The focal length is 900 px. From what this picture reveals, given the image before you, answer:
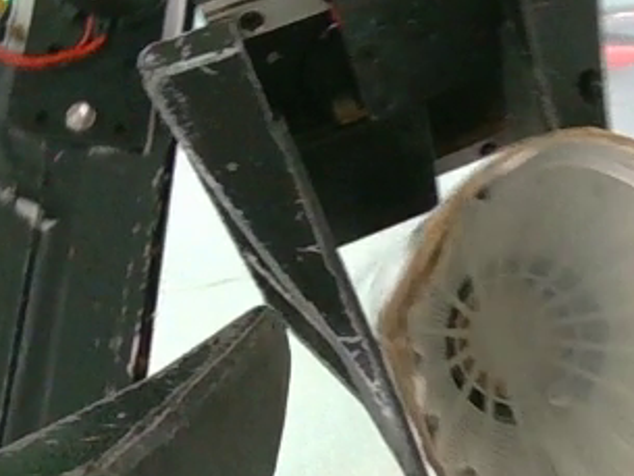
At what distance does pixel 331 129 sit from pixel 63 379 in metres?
0.300

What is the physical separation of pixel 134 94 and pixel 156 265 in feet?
0.317

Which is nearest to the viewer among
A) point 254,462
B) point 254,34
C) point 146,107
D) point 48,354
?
point 254,462

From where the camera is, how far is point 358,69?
0.219 metres

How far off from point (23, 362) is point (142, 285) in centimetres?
6.9

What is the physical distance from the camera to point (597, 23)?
0.204 metres

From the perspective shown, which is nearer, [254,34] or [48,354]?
[254,34]

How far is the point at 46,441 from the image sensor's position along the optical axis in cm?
9.7

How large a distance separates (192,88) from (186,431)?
4.20 inches

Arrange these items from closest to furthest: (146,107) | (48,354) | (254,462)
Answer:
(254,462), (48,354), (146,107)

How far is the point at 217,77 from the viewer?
19.3 cm

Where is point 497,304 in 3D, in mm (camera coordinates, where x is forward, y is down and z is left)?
(158, 12, -33)

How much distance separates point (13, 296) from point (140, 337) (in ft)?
0.218

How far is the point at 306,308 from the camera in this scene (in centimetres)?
22.0

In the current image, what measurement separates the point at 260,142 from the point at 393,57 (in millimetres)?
42

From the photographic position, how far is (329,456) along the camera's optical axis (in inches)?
19.89

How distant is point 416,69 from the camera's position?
22.3cm

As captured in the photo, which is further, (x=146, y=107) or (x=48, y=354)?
(x=146, y=107)

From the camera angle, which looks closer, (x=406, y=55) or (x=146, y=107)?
(x=406, y=55)

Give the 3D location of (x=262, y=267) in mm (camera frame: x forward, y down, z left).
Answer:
(221, 7, 12)

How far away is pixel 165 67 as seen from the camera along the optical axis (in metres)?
0.191

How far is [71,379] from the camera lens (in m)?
0.488

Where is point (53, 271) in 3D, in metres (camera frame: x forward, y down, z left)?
(0.498, 0.017, 0.135)
